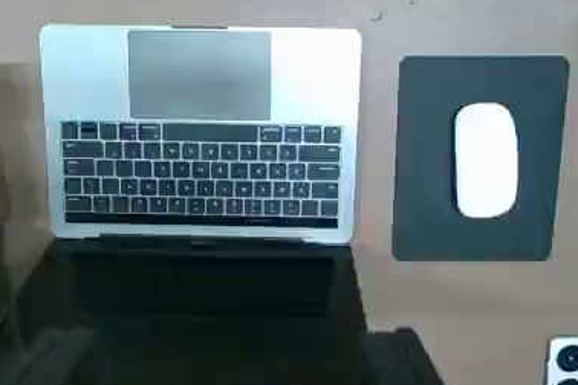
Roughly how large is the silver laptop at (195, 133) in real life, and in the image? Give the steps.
True size ≈ 30.5 cm
Opposite edges: (46, 132), (357, 136)
Apparent size = √((357 - 46)² + (136 - 132)²) = 311 px
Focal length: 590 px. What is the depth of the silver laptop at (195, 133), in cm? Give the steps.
Distance = focal length · true size / apparent size = 590 · 30.5 / 311 = 57.9 cm
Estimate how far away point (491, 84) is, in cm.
56.9
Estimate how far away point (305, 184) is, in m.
0.587
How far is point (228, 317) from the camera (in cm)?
49.4
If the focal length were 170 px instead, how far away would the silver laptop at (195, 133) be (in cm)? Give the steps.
Distance = focal length · true size / apparent size = 170 · 30.5 / 311 = 16.7 cm
